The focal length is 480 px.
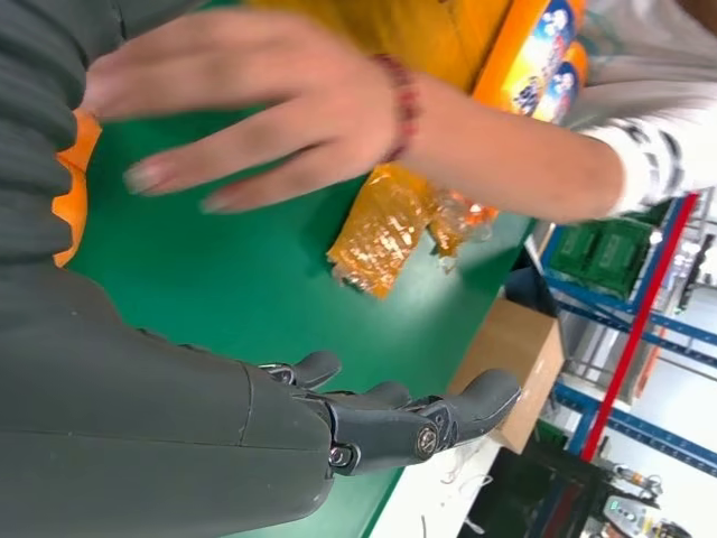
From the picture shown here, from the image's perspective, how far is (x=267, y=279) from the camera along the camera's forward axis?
420 millimetres

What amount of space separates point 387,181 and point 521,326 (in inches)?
17.68

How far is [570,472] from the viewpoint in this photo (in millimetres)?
1937

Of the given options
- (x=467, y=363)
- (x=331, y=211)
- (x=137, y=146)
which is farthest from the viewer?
(x=467, y=363)

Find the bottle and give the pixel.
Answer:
(73,185)

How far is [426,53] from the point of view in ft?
1.545

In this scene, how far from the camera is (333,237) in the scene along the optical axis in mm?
468

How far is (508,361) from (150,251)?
2.061 feet

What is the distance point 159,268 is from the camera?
0.343 m

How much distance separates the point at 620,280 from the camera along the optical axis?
8.506 ft

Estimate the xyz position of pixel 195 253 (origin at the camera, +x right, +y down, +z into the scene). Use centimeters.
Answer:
(-11.7, -1.1, 36.0)

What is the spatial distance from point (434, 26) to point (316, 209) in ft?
0.701

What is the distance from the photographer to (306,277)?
17.97 inches

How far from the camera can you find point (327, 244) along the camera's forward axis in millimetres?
464

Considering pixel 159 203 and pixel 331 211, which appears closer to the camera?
pixel 159 203

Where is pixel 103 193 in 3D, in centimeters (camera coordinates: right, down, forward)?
(-15.1, -4.5, 30.0)

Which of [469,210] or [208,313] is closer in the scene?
[208,313]

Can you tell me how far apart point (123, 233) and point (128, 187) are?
2.9 centimetres
